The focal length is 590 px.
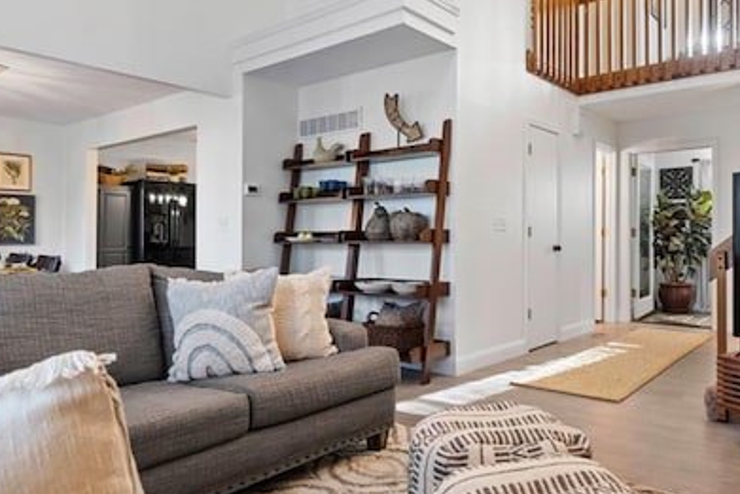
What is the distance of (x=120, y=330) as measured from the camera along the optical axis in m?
2.67

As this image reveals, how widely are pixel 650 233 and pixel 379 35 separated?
511cm

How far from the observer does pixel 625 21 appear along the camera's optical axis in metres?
6.03

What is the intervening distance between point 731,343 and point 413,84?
3.96 meters

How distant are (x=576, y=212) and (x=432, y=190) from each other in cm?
232

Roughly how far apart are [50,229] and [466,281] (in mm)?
5814

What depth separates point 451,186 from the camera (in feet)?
14.8

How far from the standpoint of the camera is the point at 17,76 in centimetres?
559

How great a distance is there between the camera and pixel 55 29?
4349mm

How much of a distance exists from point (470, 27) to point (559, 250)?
240 centimetres

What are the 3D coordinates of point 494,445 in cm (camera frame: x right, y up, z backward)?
(43, -67, -204)

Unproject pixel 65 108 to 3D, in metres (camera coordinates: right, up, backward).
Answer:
(-3.41, 1.59, -6.95)

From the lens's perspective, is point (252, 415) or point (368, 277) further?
point (368, 277)

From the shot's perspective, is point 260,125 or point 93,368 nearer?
point 93,368

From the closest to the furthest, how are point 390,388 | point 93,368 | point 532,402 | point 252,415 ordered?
1. point 93,368
2. point 252,415
3. point 390,388
4. point 532,402

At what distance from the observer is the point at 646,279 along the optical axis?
7.50 m

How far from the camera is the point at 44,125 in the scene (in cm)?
780

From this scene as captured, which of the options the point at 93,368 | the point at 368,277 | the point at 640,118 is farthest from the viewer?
the point at 640,118

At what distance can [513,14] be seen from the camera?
5121 mm

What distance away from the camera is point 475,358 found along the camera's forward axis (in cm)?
470

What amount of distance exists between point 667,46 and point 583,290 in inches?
140

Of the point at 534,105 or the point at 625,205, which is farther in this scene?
the point at 625,205

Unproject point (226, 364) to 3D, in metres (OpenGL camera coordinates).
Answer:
(-0.60, -0.49, -2.65)
